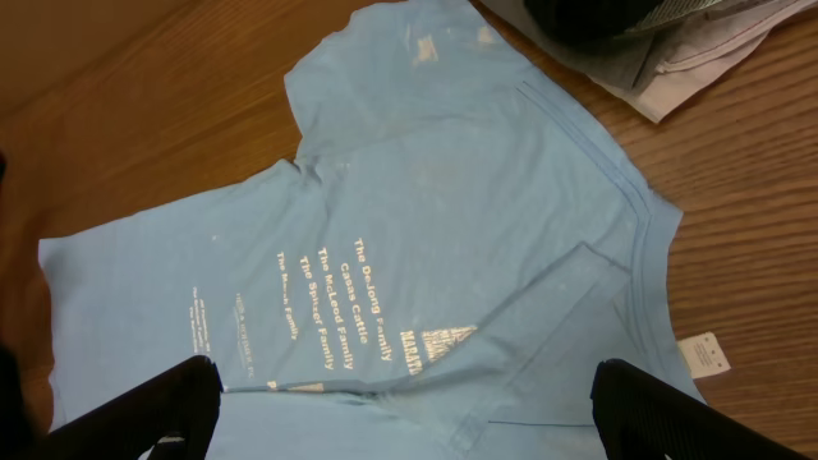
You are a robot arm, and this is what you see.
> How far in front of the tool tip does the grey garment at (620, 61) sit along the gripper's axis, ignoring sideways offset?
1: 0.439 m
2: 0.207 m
2
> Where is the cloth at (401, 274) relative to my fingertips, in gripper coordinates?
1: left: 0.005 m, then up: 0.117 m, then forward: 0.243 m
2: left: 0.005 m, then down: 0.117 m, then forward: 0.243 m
2
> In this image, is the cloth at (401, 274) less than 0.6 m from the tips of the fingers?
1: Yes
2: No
1
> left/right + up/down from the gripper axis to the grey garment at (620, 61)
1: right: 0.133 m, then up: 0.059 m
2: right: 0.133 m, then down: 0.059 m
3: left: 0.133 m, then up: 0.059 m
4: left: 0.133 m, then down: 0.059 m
1
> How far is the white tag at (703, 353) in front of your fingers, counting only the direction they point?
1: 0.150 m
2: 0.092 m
1
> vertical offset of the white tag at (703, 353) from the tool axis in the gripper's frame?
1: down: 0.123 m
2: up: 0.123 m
1
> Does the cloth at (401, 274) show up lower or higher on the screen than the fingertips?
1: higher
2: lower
1
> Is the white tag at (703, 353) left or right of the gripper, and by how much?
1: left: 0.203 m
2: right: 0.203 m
2
